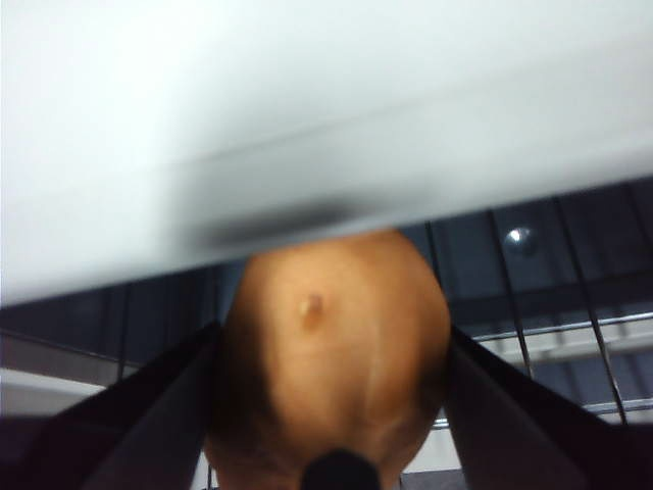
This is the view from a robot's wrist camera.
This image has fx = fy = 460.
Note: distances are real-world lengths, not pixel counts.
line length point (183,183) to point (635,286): 186 millimeters
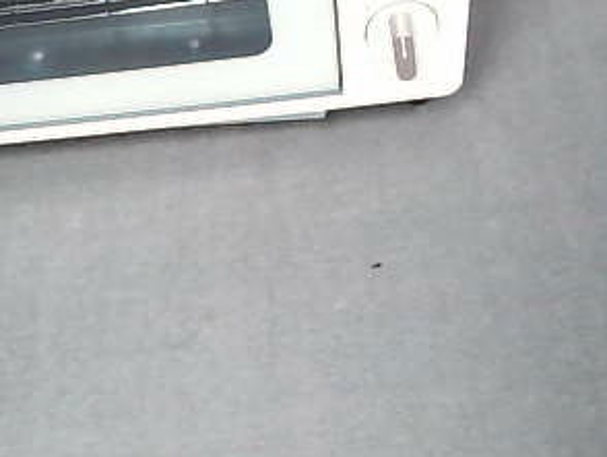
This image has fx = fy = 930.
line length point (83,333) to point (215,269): 80 millimeters
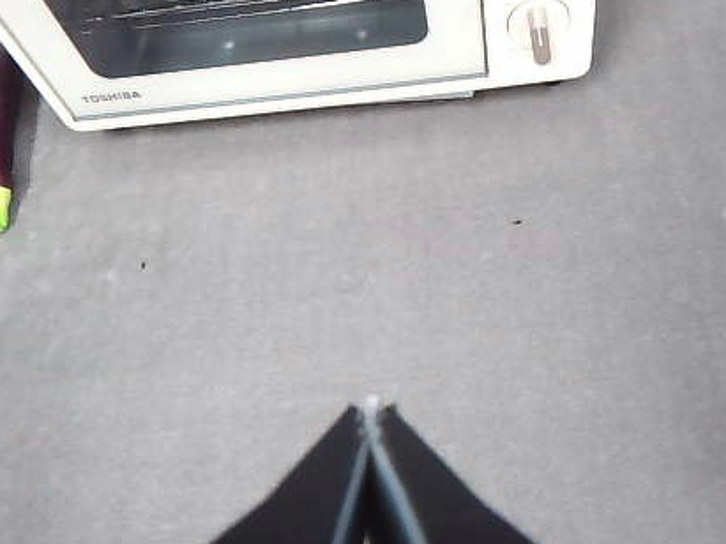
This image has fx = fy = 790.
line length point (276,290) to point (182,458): 116 millimeters
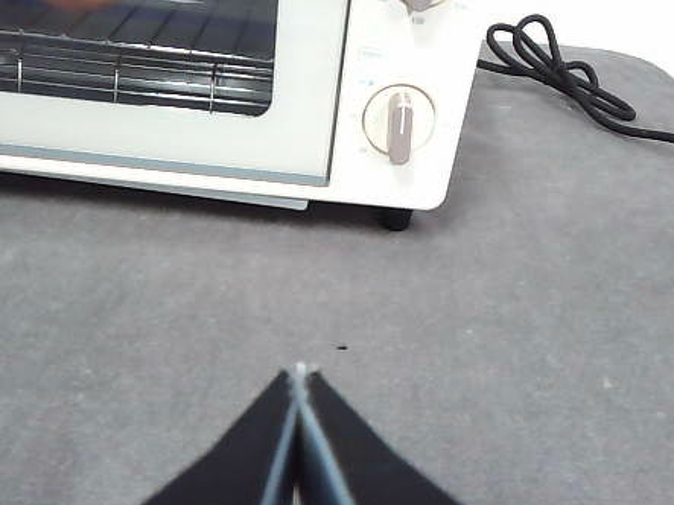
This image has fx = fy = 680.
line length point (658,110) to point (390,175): 392 millimeters
